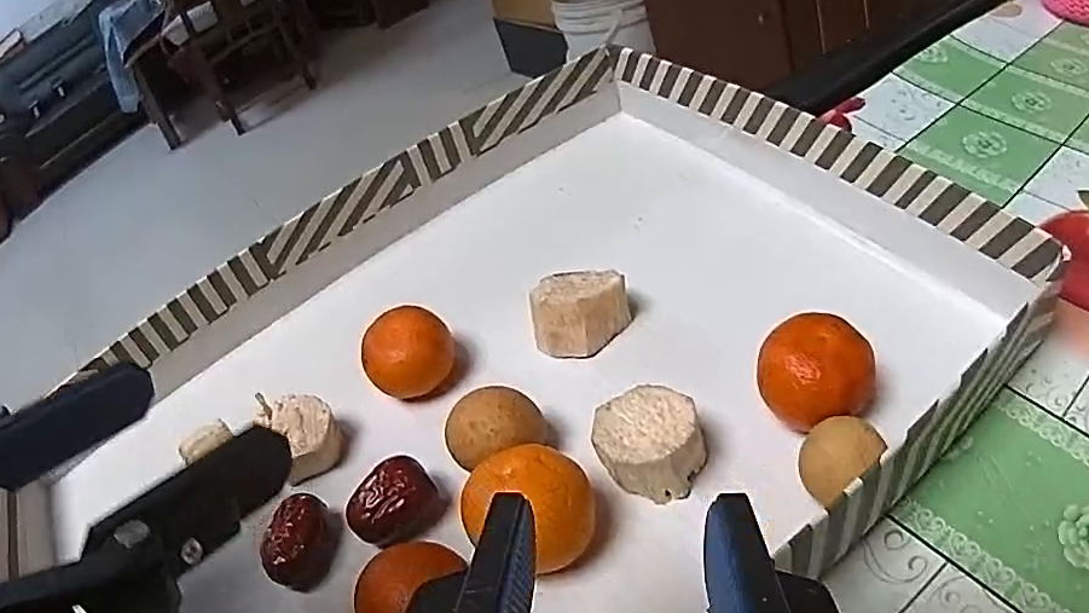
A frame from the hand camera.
**Question:** Suppose I flip the picture like a mirror. Where does the small brown round fruit @ (845, 444) land relative to the beige chunk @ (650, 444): right or left?
**Answer:** left

**Question:** Mirror the photo across its vertical centre line. From the small brown round fruit @ (845, 444), which way is the dark red date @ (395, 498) now, left or right?
**Answer:** right

**Question:** If the dark red date and the beige chunk traded places, would the dark red date end up to the right or left of the beige chunk?
**Answer:** right

